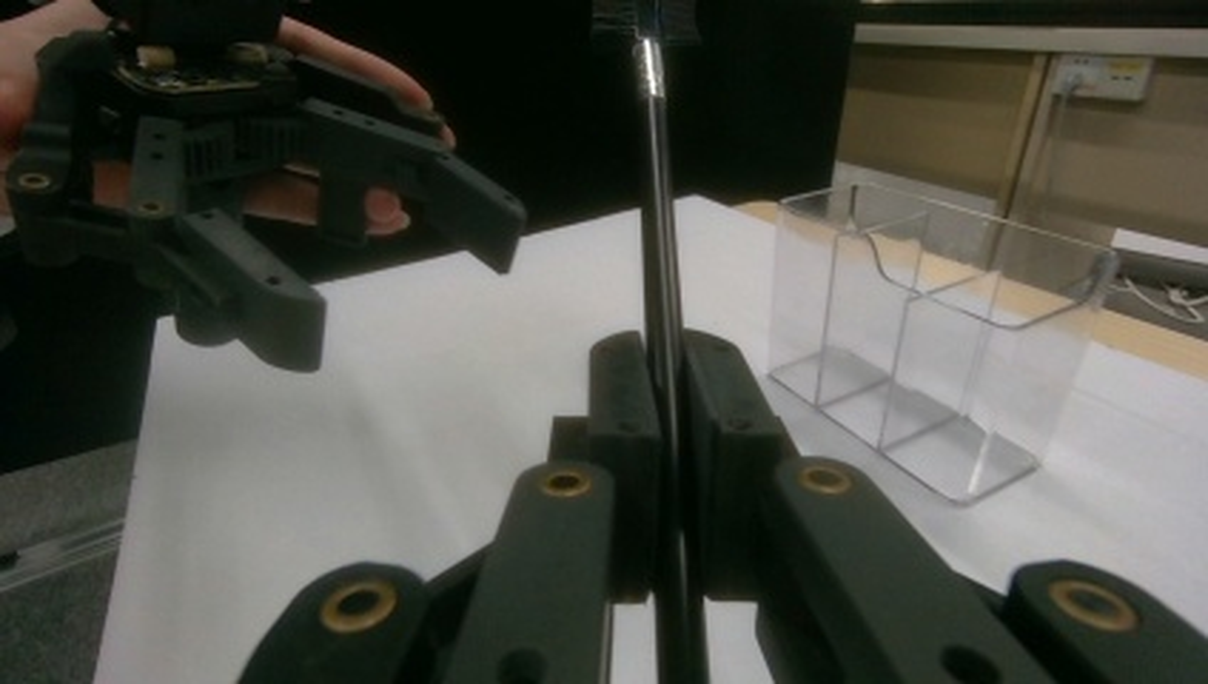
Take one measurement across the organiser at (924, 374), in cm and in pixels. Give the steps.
Physical size ~ 12.1 cm
Edges: (887, 458), (956, 205)
Apparent size = sqrt((956 - 887)**2 + (458 - 205)**2) = 262 px
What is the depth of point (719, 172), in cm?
116.9
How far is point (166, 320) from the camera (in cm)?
45.6
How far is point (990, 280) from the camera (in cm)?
27.5
